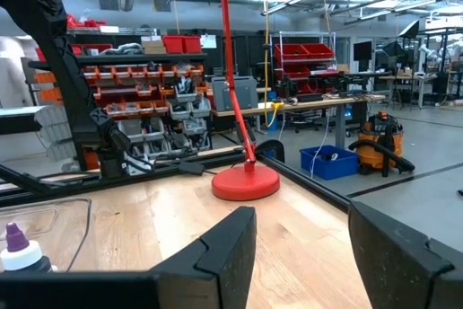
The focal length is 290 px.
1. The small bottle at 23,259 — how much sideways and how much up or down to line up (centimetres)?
Left by 24.0 centimeters and down by 11.6 centimeters
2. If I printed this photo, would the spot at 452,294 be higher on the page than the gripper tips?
No
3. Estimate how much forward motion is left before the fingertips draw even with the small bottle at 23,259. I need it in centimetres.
About 11.5 centimeters
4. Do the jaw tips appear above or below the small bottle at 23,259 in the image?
Above
